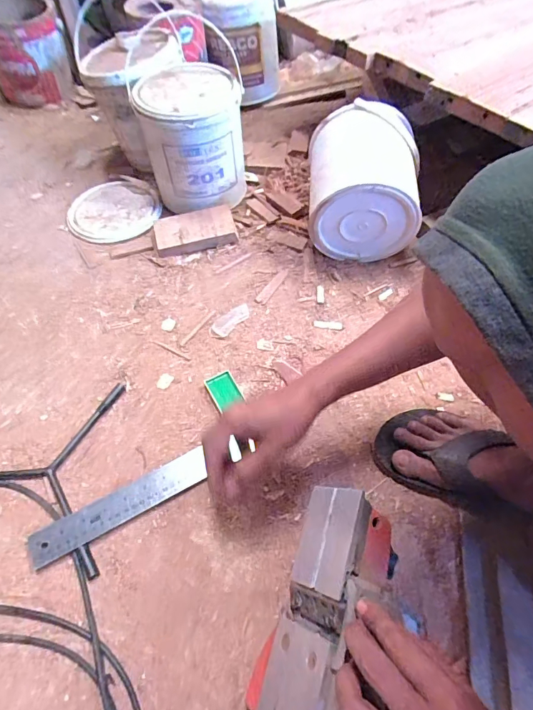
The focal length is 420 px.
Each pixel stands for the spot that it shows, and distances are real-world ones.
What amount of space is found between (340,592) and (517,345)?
26.9 centimetres

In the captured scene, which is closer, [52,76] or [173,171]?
[173,171]

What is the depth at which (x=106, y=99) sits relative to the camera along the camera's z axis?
0.76 metres

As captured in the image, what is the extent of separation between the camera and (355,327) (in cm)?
67.1

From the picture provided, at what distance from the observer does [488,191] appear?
0.18 metres

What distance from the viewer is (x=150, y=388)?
0.61 m

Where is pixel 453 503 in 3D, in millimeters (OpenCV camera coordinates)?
(231, 182, 513)

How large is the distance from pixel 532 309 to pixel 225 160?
2.272 ft

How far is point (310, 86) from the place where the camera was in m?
1.11

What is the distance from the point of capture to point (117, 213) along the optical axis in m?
0.82

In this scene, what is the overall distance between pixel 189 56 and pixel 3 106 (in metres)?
0.51

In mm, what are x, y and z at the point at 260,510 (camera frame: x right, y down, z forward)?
(-7, 191, 512)

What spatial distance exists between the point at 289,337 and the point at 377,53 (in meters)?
0.53

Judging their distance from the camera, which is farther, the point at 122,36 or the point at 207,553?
the point at 122,36

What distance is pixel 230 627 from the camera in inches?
17.67

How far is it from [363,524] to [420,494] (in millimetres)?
188

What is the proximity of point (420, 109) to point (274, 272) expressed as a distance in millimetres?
352

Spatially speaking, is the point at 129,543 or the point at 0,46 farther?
the point at 0,46

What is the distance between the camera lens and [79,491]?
0.53 m

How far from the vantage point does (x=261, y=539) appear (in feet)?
1.62

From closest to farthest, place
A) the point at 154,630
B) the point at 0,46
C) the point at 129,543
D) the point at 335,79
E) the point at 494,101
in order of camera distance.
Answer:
the point at 154,630, the point at 129,543, the point at 494,101, the point at 0,46, the point at 335,79

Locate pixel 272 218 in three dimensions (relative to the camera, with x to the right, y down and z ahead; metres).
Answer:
(0.011, -0.269, 0.815)

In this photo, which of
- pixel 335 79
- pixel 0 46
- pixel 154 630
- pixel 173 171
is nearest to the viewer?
pixel 154 630
